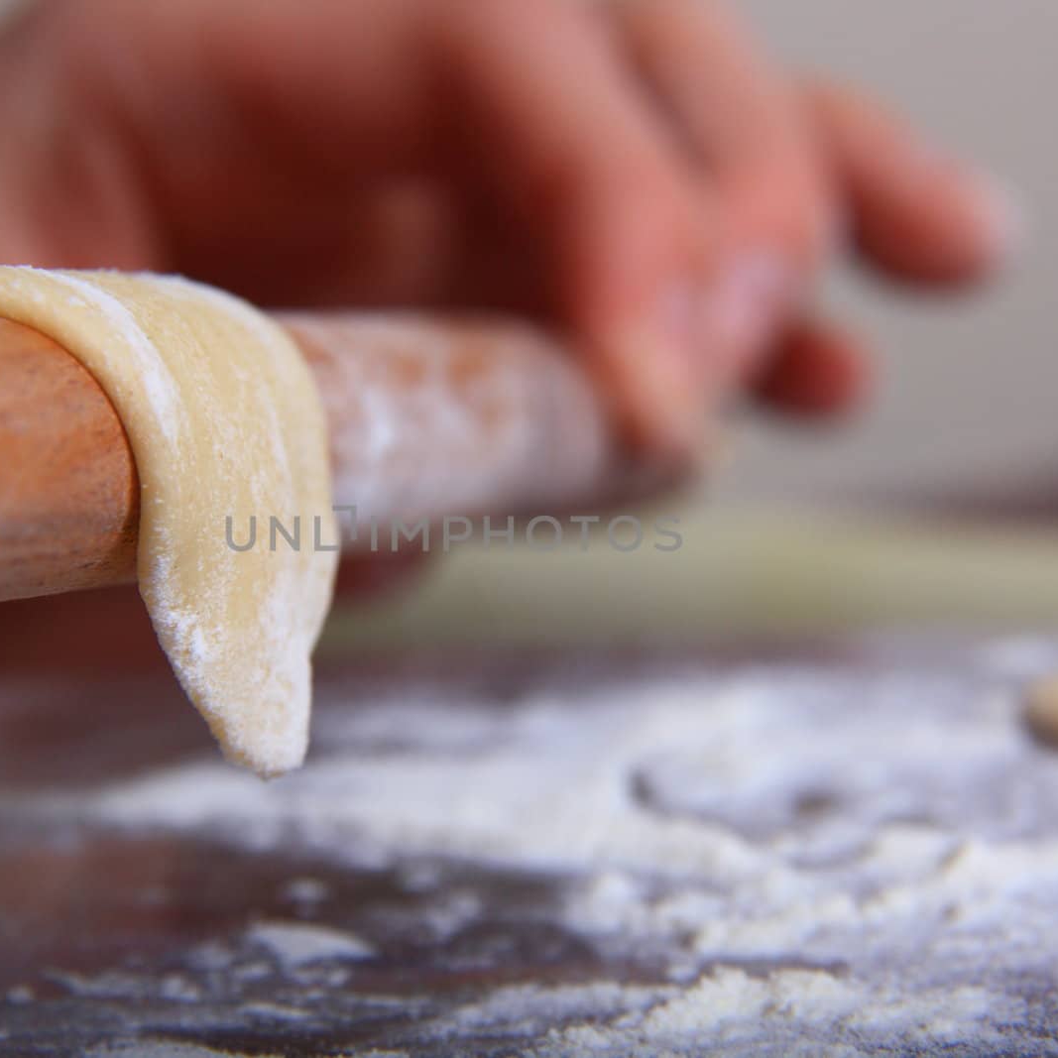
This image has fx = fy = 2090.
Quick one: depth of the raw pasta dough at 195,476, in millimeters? 216
